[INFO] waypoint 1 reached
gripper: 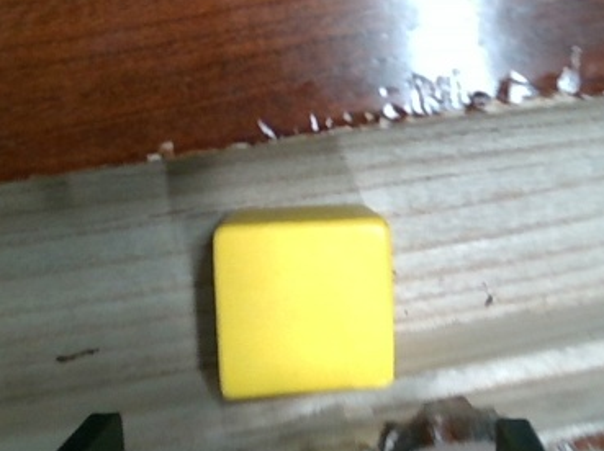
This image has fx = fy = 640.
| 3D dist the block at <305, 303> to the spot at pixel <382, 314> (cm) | 2.2 |
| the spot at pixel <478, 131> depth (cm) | 21.9 |
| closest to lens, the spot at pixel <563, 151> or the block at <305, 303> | block at <305, 303> |
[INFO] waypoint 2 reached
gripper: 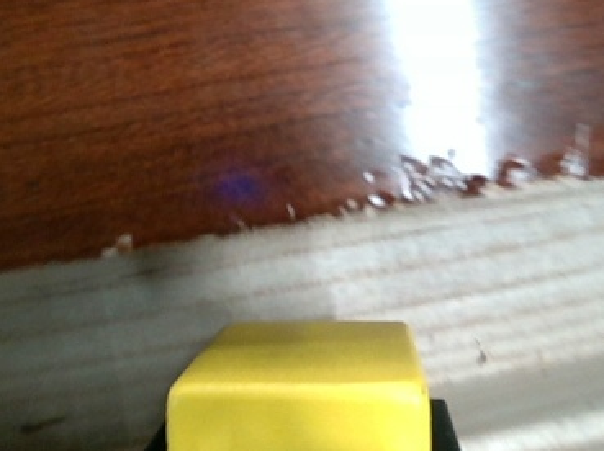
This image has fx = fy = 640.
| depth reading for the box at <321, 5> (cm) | 11.5 |
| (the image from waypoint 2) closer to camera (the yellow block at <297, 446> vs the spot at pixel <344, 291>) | yellow block at <297, 446> |
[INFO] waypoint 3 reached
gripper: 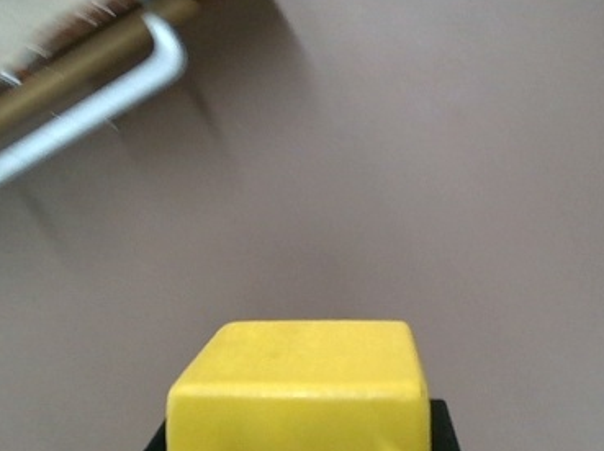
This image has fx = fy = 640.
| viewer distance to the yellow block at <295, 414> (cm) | 12.0 |
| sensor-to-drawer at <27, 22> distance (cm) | 41.2 |
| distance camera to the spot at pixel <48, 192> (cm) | 55.5 |
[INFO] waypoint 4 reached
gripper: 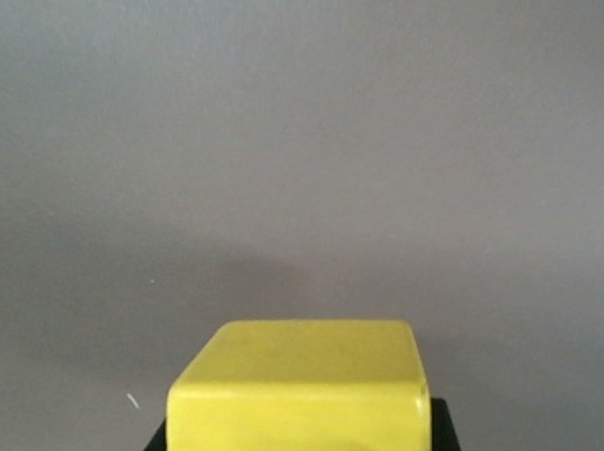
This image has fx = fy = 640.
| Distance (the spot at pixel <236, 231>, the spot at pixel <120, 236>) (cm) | 4.1 |
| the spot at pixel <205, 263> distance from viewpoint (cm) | 22.6 |
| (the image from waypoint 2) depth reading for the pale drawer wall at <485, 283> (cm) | 21.1 |
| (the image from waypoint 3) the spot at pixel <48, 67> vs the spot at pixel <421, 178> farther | spot at pixel <421, 178> |
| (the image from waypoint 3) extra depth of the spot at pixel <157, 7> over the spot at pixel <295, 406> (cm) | 24.8 |
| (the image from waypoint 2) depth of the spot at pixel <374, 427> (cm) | 12.1 |
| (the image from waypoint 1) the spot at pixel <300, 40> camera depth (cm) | 13.1 |
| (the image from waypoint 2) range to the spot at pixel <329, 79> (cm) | 11.6 |
